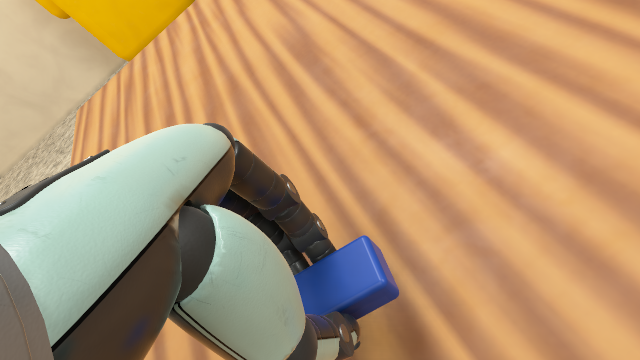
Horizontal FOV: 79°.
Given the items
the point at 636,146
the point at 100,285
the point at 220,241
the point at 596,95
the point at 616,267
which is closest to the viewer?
the point at 100,285

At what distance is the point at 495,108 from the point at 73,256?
0.23m

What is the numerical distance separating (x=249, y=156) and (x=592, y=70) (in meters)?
0.20

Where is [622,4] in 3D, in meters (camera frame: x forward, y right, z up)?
(0.226, 0.176, 0.102)

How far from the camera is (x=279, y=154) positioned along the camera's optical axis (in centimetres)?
32.1

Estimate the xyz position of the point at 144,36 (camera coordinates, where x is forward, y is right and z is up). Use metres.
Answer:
(3.169, -1.429, 1.169)

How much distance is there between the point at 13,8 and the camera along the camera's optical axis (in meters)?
3.14

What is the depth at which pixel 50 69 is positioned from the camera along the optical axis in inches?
137.52

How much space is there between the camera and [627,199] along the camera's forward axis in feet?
0.57

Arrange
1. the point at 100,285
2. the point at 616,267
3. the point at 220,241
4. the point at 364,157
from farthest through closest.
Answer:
the point at 364,157
the point at 616,267
the point at 220,241
the point at 100,285

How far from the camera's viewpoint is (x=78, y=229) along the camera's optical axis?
64 mm

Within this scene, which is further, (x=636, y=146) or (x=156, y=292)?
(x=636, y=146)

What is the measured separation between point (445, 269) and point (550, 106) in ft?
0.36

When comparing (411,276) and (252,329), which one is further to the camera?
(411,276)

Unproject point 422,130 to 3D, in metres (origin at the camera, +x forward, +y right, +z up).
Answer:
(0.255, 0.067, 0.032)

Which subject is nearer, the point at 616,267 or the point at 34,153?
the point at 616,267

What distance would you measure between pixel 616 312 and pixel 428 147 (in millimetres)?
126

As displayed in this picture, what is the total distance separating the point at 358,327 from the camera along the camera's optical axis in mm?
164

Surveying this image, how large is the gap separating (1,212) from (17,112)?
4502 mm

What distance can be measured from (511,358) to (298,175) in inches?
7.13

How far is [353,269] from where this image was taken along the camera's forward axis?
0.17 metres

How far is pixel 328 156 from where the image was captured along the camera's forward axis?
0.29m

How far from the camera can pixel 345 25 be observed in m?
0.37
